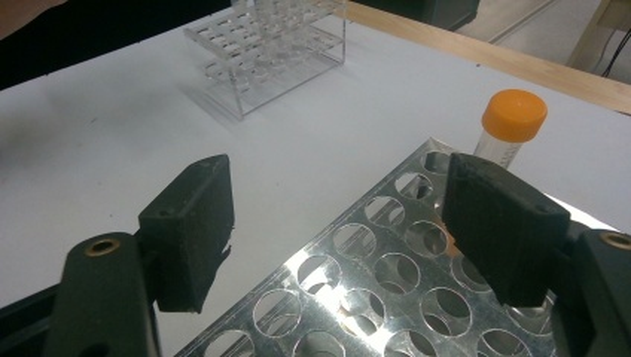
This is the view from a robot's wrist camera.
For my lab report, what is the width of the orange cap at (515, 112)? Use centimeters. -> approx. 2.0 centimeters
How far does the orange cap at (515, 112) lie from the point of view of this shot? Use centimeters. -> approx. 12.3 centimeters
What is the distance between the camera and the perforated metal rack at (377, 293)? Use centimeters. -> approx. 13.2 centimeters
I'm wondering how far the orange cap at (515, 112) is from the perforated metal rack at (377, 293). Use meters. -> approx. 0.089 meters
